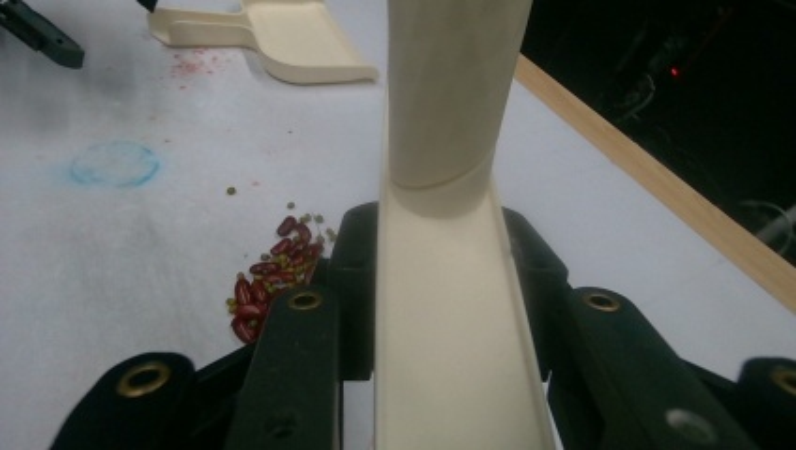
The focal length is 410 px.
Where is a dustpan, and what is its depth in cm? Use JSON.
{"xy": [288, 30], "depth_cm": 42.1}
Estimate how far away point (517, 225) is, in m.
0.09
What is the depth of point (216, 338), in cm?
19.5
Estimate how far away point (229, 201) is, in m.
0.25
